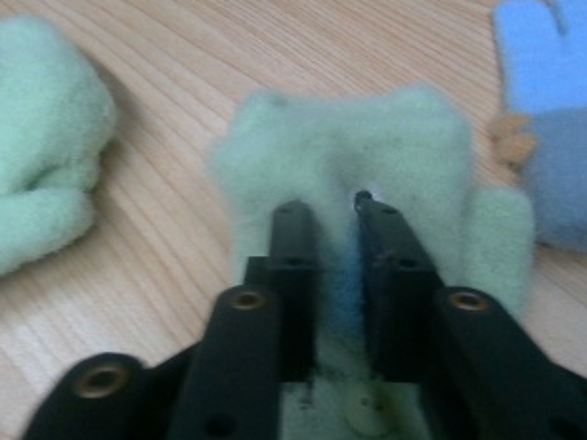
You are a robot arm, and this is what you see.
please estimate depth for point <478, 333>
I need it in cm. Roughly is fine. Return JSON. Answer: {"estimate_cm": 6}
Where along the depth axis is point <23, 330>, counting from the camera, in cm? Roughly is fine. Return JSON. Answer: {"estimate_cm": 11}
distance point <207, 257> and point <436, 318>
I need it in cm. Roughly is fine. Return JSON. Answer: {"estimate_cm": 7}
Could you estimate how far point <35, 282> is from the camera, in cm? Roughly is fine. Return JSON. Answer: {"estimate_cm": 12}
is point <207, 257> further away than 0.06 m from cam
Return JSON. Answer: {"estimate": true}
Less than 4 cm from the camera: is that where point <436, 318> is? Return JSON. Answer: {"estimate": false}
